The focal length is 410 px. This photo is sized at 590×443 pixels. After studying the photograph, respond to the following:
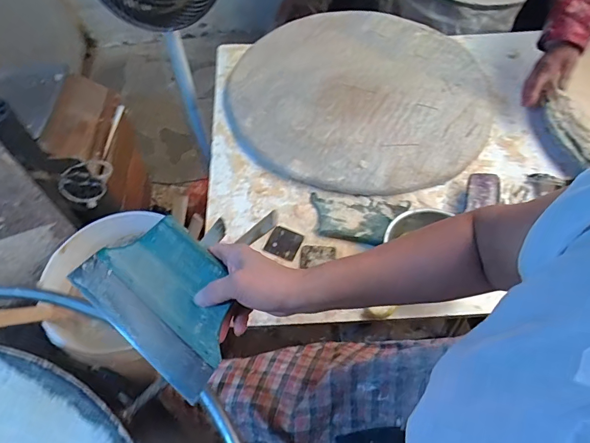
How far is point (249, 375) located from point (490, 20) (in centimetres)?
176.0

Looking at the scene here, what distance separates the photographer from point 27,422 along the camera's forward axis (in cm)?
45.1

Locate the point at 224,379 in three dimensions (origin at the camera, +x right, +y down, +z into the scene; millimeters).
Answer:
(-100, 226, 584)

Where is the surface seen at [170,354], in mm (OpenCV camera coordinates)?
(-129, 137, 423)

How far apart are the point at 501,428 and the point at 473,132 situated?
772 millimetres

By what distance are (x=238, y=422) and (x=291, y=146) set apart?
1.786 feet

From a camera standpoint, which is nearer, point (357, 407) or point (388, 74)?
point (357, 407)

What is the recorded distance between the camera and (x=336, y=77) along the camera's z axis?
100.9 cm

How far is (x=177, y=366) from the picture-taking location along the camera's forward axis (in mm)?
419

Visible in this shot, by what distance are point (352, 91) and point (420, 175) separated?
0.934ft

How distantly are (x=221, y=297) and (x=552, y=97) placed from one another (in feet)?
2.845

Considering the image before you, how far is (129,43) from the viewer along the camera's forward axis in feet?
7.641

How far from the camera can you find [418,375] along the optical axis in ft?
1.730

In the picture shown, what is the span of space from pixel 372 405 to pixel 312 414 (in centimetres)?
7.9

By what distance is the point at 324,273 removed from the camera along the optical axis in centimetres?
42.4

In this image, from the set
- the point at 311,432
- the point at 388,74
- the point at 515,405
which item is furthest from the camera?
the point at 388,74

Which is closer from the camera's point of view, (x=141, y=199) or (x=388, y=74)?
(x=388, y=74)

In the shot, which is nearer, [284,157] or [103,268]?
[103,268]

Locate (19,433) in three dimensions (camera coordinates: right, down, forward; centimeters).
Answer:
(-29.9, 23.0, 44.4)

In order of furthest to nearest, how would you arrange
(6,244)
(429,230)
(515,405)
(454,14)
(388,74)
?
(454,14) > (388,74) > (6,244) > (429,230) > (515,405)

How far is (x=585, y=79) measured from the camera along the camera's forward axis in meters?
0.930

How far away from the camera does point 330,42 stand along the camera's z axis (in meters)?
1.077

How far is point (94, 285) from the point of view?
1.490 ft
